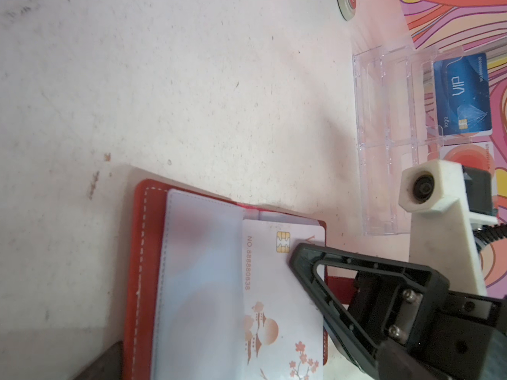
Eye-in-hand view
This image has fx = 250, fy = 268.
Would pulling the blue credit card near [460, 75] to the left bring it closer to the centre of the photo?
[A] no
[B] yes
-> B
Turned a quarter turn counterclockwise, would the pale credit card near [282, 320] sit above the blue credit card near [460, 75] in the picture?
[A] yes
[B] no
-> B
